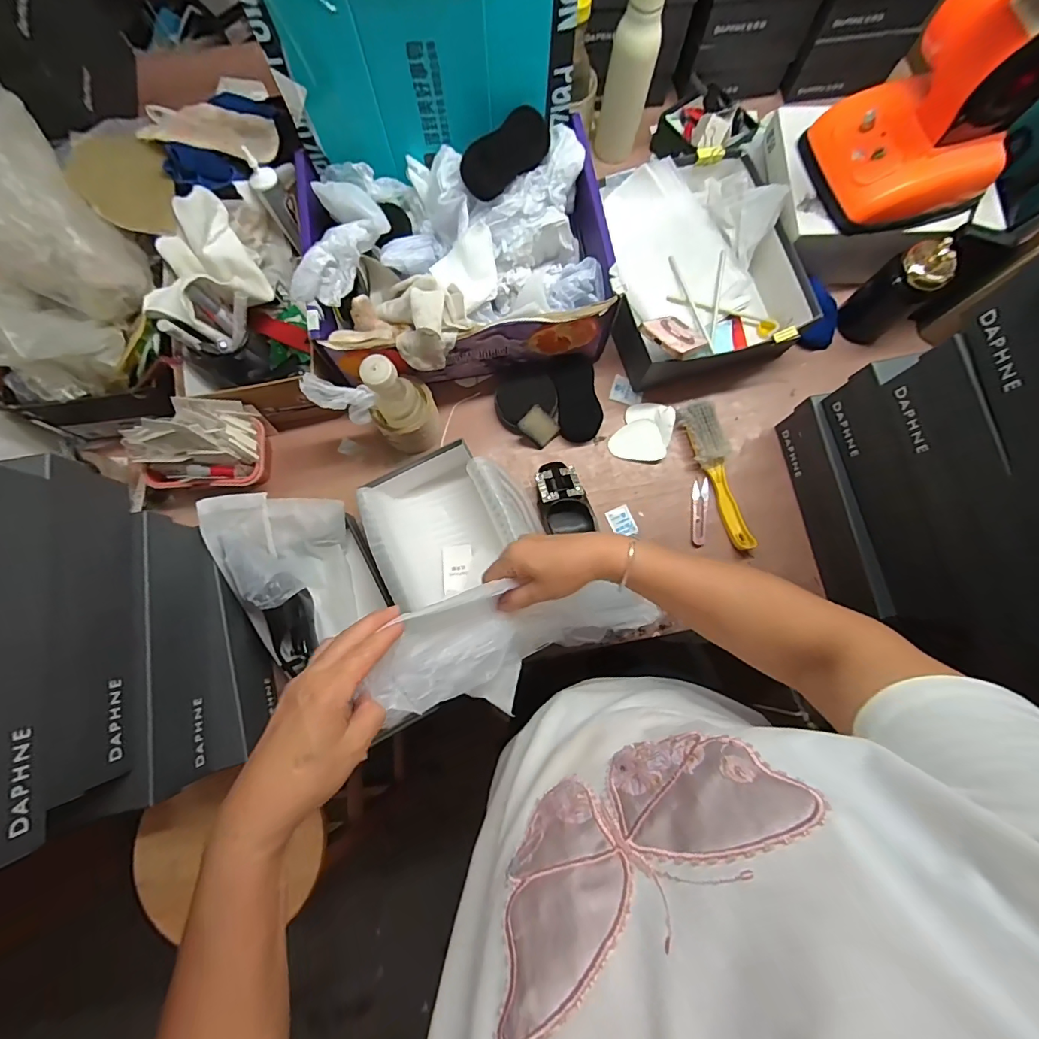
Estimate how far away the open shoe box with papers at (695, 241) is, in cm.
69.3
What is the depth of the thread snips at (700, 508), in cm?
69.3
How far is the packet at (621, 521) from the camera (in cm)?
69.3
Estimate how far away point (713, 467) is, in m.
0.672
